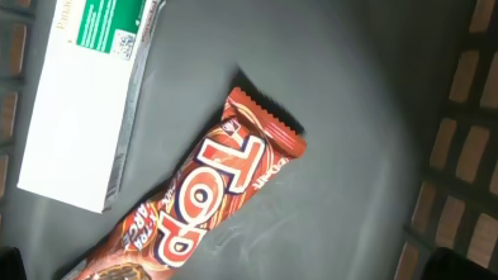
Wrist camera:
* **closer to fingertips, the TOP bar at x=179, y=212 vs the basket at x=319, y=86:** the TOP bar
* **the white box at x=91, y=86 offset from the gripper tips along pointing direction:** 137 millimetres
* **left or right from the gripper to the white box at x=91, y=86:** left
